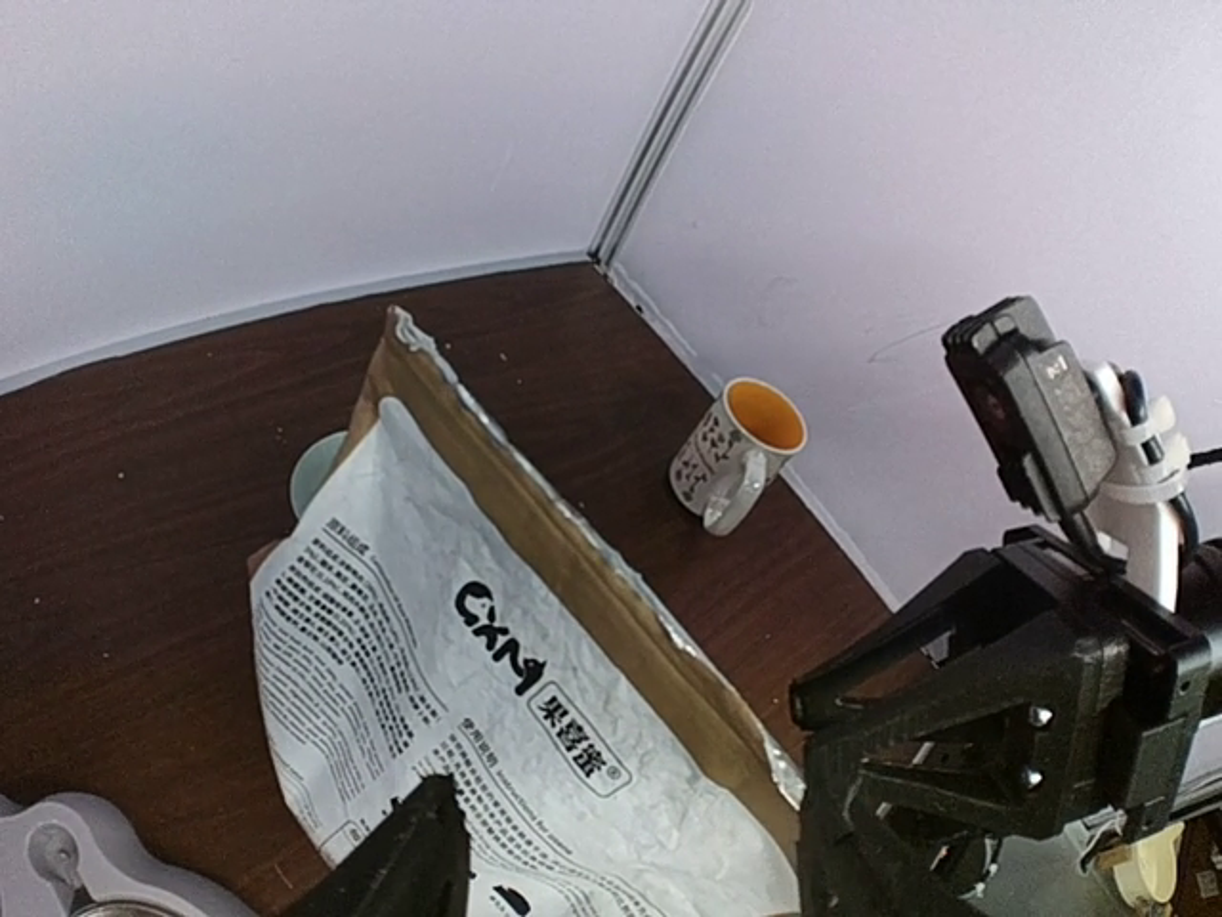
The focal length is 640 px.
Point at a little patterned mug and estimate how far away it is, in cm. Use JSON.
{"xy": [749, 467], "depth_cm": 53.9}
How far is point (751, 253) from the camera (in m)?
0.726
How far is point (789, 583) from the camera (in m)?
0.624
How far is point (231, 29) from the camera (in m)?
0.345
